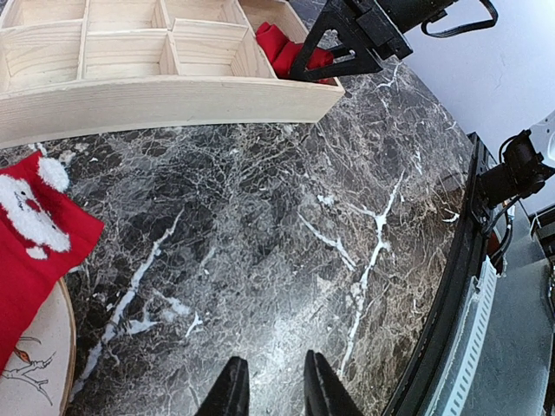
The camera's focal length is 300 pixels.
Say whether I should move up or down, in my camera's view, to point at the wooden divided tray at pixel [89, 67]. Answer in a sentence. Aiming the end effector at the wooden divided tray at pixel [89, 67] requires, in the camera image, a move up.
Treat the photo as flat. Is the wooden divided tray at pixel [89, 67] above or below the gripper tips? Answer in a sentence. In the photo, the wooden divided tray at pixel [89, 67] is above the gripper tips.
